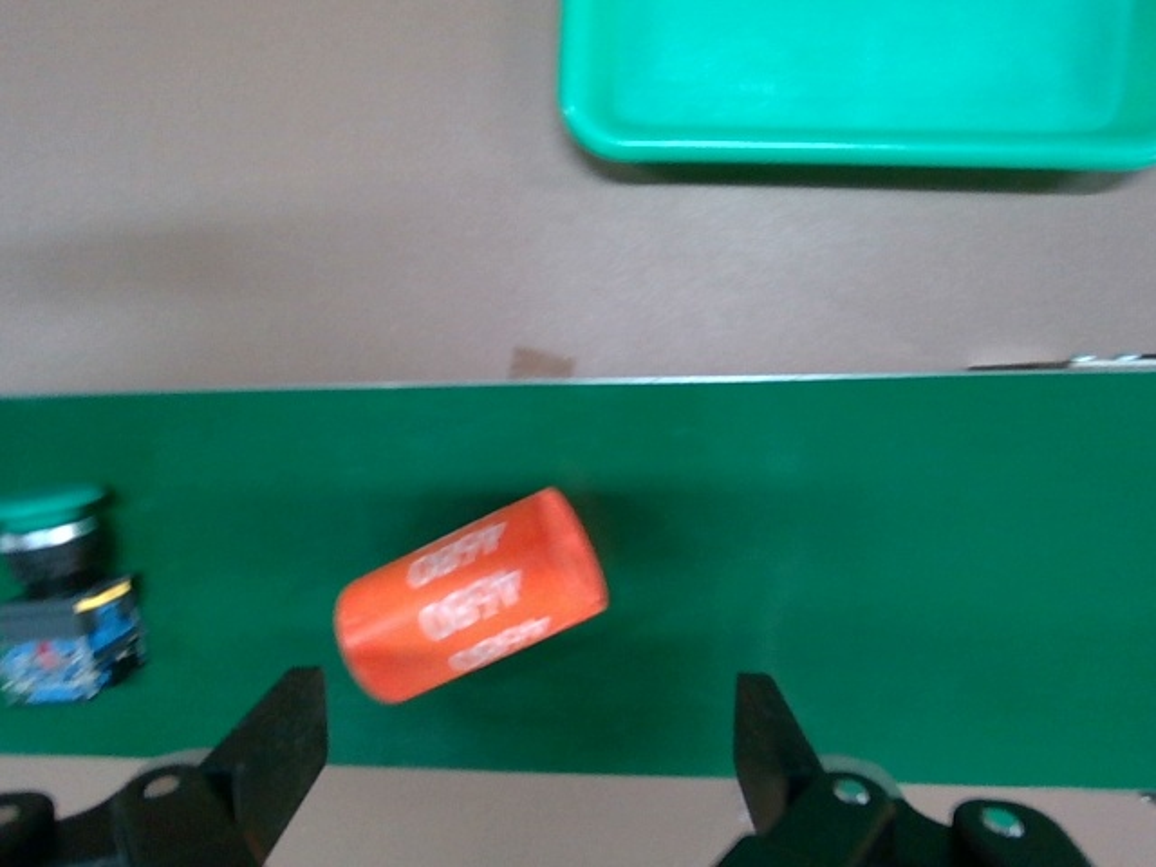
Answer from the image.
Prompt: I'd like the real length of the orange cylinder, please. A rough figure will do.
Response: Around 8 centimeters long.

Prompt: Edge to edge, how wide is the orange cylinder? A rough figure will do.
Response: That'd be about 4 centimeters.

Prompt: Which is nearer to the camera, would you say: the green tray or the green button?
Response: the green button

